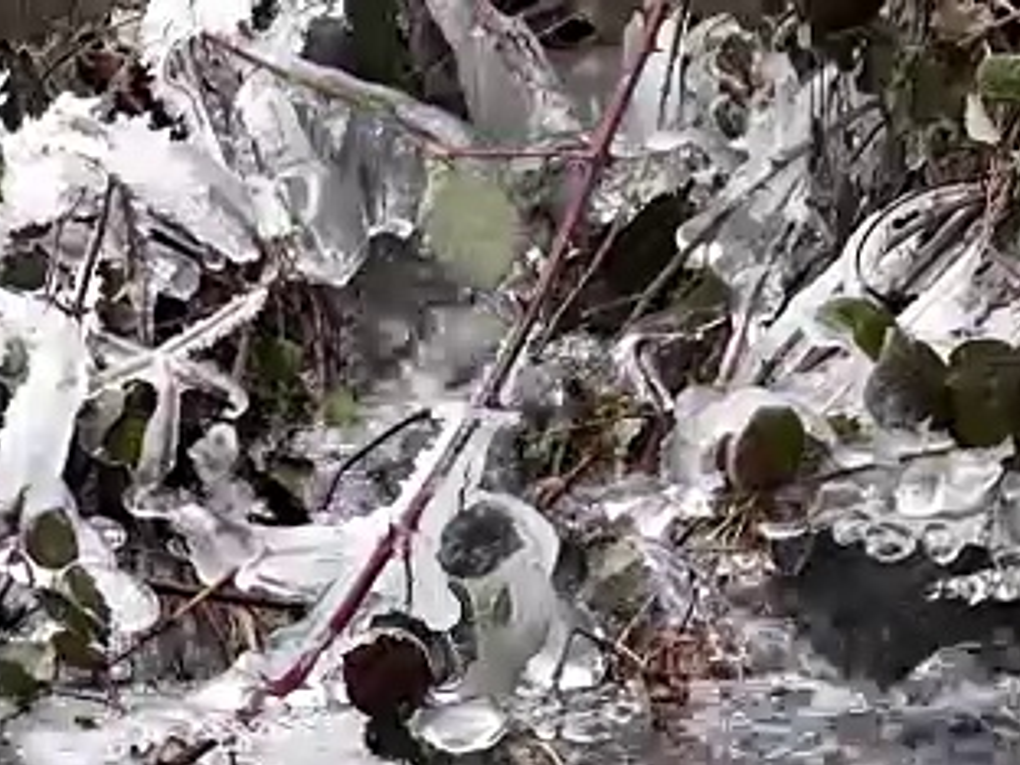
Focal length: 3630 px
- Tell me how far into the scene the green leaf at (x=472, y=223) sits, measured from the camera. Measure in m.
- Along the camera's viewing axis, the green leaf at (x=472, y=223) is 1.7 m out.
